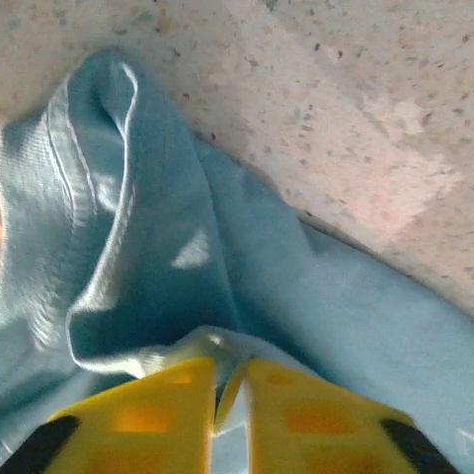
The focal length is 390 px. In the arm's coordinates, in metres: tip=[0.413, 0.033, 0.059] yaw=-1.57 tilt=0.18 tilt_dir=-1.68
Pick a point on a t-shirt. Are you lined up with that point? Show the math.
T-shirt: at (155, 247)
Where the gripper would land: (211, 295)
Gap right in the picture ~ -0.016 m
Gap up in the picture ~ 0.018 m
Picture right, in the arm's axes = (cos(yaw), sin(yaw)) = (cos(-1.57), sin(-1.57)) = (0.001, -1.000)
Picture up, in the arm's axes = (-sin(yaw), cos(yaw)) = (1.000, 0.001)
Move = gap right * picture right + gap up * picture up = -0.016 * (0.001, -1.000) + 0.018 * (1.000, 0.001) = (0.018, 0.016) m
Target = tip + move = (0.413, 0.033) + (0.018, 0.016) = (0.431, 0.049) m
Length of the move = sqrt(0.018**2 + 0.016**2) = 0.024 m
Lined up (within 0.02 m)? 0.024 >= 0.02, so no
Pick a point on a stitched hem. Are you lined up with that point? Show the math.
Stitched hem: at (56, 189)
Where the gripper would land: (211, 295)
Gap right in the picture ~ -0.042 m
Gap up in the picture ~ 0.035 m
Picture right, in the arm's axes = (cos(yaw), sin(yaw)) = (cos(-1.57), sin(-1.57)) = (0.001, -1.000)
Picture up, in the arm's axes = (-sin(yaw), cos(yaw)) = (1.000, 0.001)
Move = gap right * picture right + gap up * picture up = -0.042 * (0.001, -1.000) + 0.035 * (1.000, 0.001) = (0.035, 0.042) m
Target = tip + move = (0.413, 0.033) + (0.035, 0.042) = (0.448, 0.075) m
Length of the move = sqrt(0.035**2 + 0.042**2) = 0.055 m
Lined up (within 0.02 m)? 0.055 >= 0.02, so no
